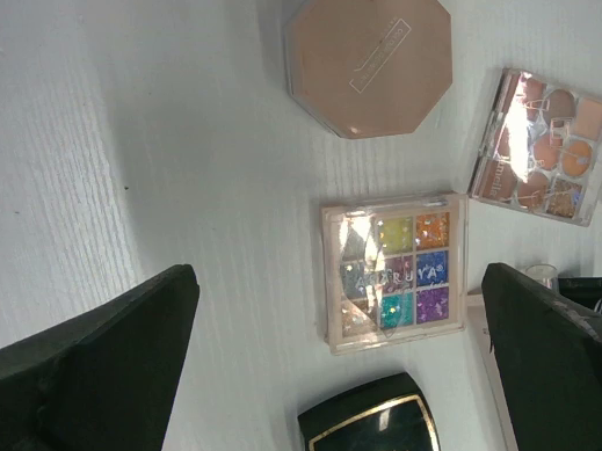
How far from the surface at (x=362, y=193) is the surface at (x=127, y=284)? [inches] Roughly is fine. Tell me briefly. About 4 inches.
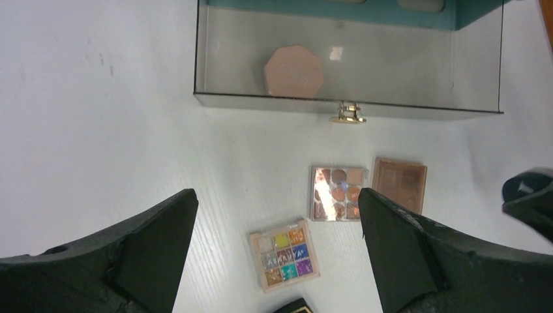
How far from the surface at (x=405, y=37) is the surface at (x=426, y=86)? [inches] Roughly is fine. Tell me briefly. About 3 inches.
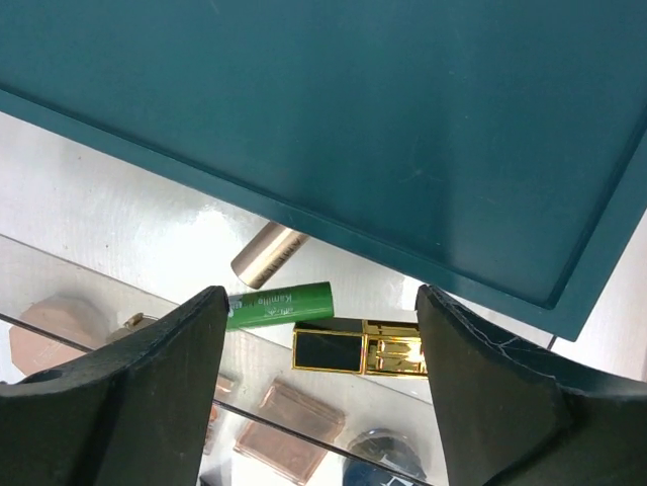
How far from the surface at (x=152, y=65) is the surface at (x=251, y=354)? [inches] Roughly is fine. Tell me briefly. About 10 inches.
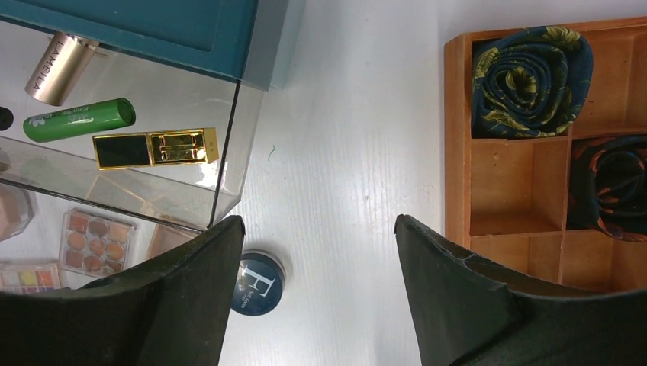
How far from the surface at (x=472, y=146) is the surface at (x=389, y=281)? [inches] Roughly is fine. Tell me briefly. About 6 inches.
